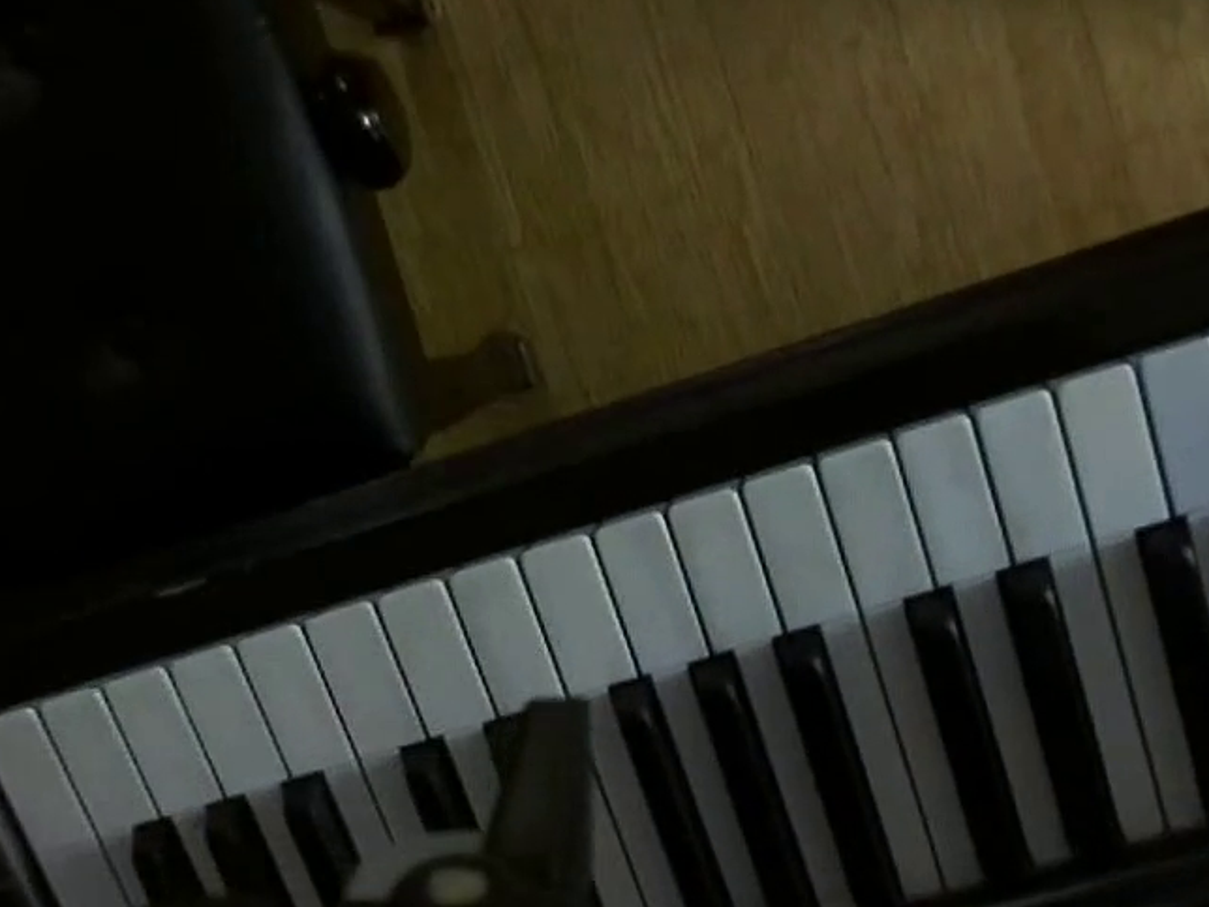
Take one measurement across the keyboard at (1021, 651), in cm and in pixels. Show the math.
True size: about 18.2 cm
Opposite edges: (910, 312), (1093, 870)
Size in the image = sqrt((1093 - 910)^2 + (870 - 312)^2) = 587 px
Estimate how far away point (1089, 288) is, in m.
0.40
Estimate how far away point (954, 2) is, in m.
1.06
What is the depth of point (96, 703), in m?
0.44
